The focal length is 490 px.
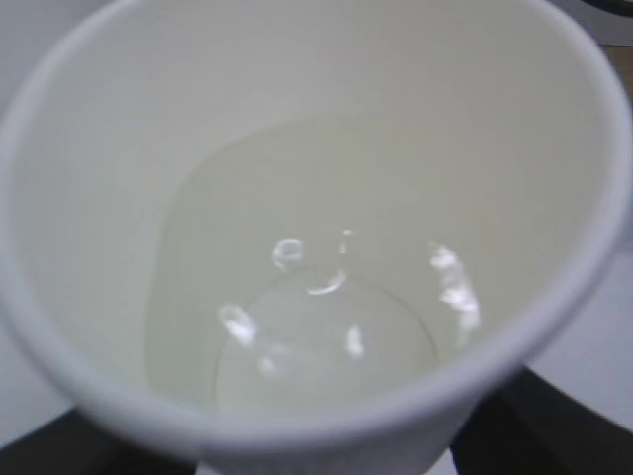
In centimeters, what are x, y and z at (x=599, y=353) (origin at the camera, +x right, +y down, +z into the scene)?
(15.0, 7.0, 26.0)

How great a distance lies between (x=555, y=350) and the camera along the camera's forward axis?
0.264 metres

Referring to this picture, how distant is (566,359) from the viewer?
0.852ft

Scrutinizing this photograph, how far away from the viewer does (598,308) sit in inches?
10.96

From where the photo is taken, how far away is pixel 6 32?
1.625 ft

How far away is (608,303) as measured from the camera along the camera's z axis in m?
0.280

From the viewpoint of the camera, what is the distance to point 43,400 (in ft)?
0.882

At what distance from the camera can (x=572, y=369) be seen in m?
0.255

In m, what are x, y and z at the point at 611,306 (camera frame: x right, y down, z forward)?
(0.167, 0.048, 0.278)

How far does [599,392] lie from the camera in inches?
9.68

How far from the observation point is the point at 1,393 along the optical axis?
273 millimetres
